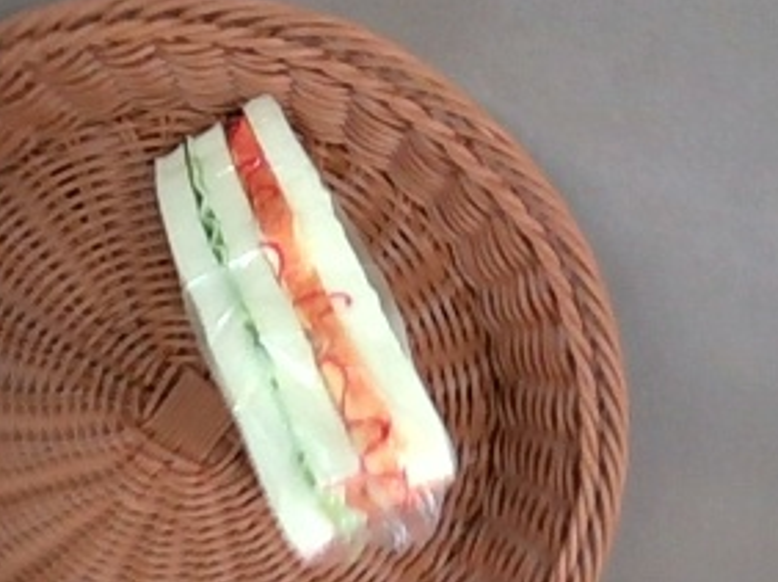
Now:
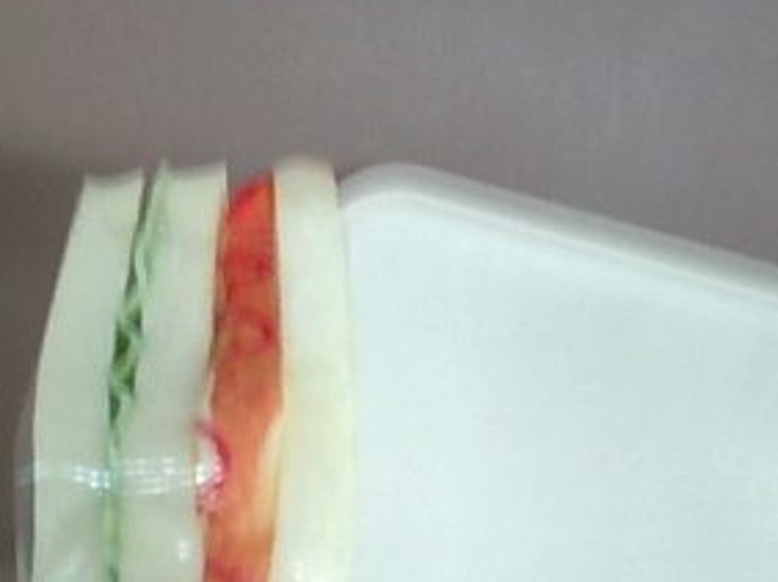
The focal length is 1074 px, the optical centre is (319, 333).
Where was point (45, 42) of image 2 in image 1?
out of view
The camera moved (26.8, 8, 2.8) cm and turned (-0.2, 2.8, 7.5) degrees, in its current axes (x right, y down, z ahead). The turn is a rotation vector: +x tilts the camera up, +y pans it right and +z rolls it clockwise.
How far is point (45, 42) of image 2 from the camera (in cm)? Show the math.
Match in image 1: out of view, so can't triangulate
Estimated depth ≈ 37.9 cm
